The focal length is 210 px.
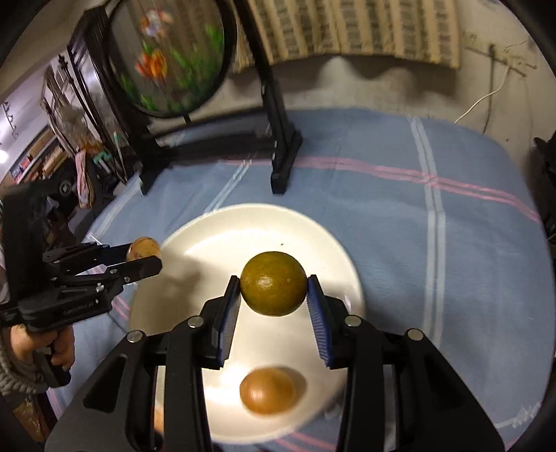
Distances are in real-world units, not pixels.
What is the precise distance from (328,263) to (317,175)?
0.498ft

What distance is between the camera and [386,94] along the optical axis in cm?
67.1

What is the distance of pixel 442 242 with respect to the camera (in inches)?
6.97

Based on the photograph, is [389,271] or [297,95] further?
[297,95]

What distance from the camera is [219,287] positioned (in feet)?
0.758

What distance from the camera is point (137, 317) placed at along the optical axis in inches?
7.96

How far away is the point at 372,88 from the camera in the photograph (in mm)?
682

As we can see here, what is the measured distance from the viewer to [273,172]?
1.012 ft

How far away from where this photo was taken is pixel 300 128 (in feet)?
1.320

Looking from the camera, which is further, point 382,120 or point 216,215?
point 382,120

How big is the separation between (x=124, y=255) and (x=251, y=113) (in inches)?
10.36

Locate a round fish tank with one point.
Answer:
(170, 55)

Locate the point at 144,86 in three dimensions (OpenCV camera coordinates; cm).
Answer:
(-25.0, -26.7, 28.3)

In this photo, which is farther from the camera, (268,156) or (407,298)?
(268,156)

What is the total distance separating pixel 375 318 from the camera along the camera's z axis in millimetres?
164

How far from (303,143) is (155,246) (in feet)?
0.984

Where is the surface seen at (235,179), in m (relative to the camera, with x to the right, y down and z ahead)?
(-0.069, -0.082, 0.362)

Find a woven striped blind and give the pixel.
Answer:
(350, 28)

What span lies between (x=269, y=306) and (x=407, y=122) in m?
0.402
